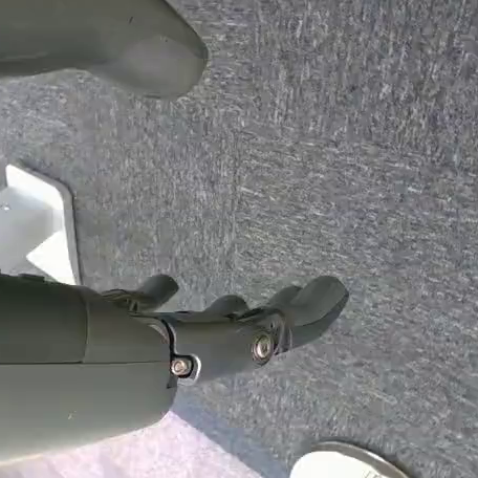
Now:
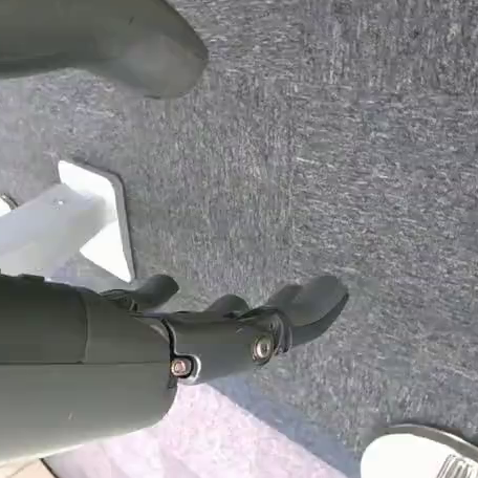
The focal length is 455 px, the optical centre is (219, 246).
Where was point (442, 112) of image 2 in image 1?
[373, 162]
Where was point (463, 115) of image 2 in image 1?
[391, 167]
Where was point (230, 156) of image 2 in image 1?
[178, 179]
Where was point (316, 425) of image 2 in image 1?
[250, 438]
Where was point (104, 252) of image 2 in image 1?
[50, 259]
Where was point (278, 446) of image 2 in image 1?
[214, 456]
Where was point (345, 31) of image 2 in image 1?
[290, 77]
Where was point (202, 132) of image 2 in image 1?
[152, 153]
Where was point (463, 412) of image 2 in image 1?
[383, 433]
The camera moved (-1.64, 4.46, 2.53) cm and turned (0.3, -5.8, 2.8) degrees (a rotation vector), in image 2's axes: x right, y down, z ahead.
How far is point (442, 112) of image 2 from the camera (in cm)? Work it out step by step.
Match in image 1: (373, 162)
Lens distortion: small
Without the rotation = (373, 162) rotated by (-0.3, 5.8, -2.8) degrees = (422, 152)
Shift in y = 152 - 112 = 40 px
Pixels from centre = 152 - 246 = -94 px
Depth = (focal length × move down - pixels from centre × move ahead) / shift = (455 × 4.46 - (-94) × 2.53) / 40 = (2029.3 - (-237.82)) / 40 = 2267.12 / 40 = 56.7 cm
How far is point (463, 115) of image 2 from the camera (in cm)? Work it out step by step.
Match in image 1: (391, 167)
Lens distortion: small
Without the rotation = (391, 167) rotated by (-0.3, 5.8, -2.8) degrees = (441, 156)
Shift in y = 156 - 115 = 41 px
Pixels from centre = 156 - 246 = -90 px
Depth = (focal length × move down - pixels from centre × move ahead) / shift = (455 × 4.46 - (-90) × 2.53) / 41 = (2029.3 - (-227.7)) / 41 = 2257 / 41 = 55.0 cm
